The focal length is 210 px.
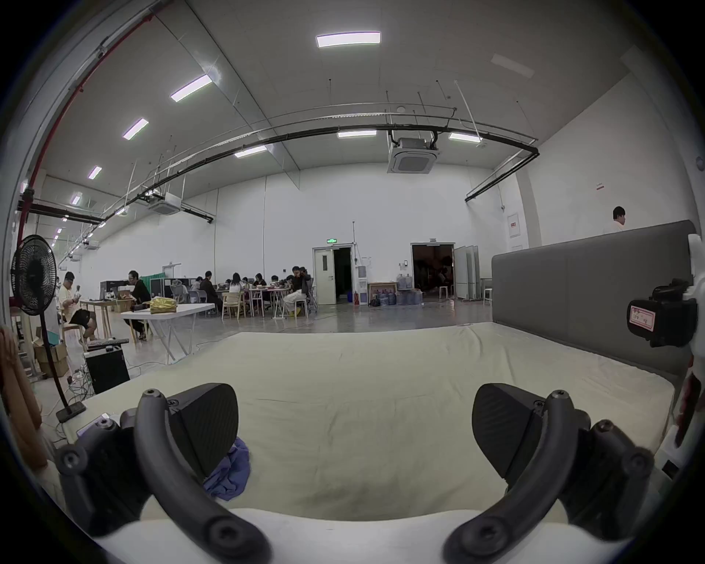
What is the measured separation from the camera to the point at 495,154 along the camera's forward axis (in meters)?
5.659

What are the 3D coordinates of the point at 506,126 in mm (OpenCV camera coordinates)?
(4617, -4686, 3959)

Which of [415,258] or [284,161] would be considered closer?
[284,161]

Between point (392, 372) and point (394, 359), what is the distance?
0.141 meters

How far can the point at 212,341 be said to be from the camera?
277.7cm

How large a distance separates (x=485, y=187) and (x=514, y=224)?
2.186 m

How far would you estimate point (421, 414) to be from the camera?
1.581 feet

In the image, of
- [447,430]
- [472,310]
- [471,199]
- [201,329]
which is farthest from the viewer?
[471,199]

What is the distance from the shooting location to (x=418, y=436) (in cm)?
39.2

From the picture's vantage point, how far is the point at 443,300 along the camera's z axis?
691.9 cm

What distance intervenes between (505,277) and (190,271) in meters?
10.669

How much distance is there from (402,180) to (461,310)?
5232 millimetres

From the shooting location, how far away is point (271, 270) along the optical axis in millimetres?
7528

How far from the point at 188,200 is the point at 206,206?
1476 mm

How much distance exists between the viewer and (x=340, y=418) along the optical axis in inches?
19.32

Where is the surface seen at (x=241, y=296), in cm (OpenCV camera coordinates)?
(-304.8, 36.9, 520.4)

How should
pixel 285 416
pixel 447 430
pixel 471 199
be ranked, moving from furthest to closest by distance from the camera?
pixel 471 199, pixel 285 416, pixel 447 430

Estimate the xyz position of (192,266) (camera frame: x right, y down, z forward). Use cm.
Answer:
(-724.9, -75.4, 768.5)

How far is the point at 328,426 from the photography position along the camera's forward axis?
45.5cm

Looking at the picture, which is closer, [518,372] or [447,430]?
[447,430]

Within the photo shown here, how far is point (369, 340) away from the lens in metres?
1.257

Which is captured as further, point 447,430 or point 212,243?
point 212,243

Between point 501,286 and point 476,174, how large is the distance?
835.0cm
